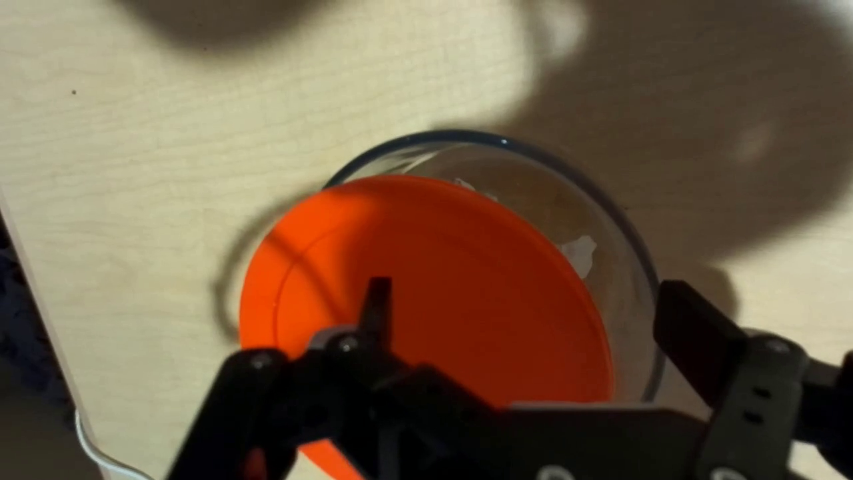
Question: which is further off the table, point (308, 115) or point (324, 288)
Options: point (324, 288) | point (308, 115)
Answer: point (324, 288)

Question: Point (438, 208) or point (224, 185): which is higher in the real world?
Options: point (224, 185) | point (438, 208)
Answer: point (438, 208)

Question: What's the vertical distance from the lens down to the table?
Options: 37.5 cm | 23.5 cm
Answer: 23.5 cm

